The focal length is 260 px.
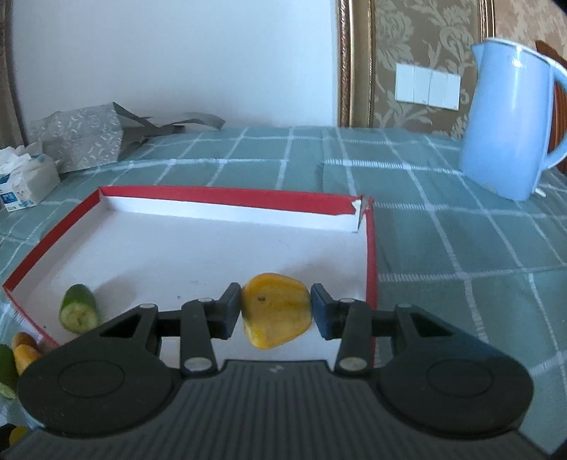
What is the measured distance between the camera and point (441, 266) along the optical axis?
0.200 metres

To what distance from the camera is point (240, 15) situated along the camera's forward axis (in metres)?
0.496

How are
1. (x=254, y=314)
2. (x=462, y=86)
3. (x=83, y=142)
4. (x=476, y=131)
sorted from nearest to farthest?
1. (x=254, y=314)
2. (x=476, y=131)
3. (x=83, y=142)
4. (x=462, y=86)

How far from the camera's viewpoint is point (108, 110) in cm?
37.6

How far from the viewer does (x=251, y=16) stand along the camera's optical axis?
49.7 cm

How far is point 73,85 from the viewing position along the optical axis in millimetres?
603

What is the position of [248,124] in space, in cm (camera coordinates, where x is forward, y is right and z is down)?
(67.7, -7.4, -27.4)

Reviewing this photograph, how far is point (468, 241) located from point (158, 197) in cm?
33.6

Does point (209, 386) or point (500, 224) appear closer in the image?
point (209, 386)

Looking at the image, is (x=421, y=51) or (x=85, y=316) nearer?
(x=85, y=316)

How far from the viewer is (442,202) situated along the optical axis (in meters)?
0.278

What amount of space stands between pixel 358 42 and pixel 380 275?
0.497m

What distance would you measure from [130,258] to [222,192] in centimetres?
11.1

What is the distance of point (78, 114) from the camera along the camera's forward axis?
1.230ft

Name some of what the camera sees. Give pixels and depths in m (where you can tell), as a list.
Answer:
- blue jug [511, 116]
- red box [227, 196]: 0.253 m

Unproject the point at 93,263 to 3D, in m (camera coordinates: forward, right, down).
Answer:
(0.222, -0.187, 0.038)

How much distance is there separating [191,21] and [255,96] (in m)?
0.282

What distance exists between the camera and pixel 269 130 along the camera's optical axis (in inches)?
19.57
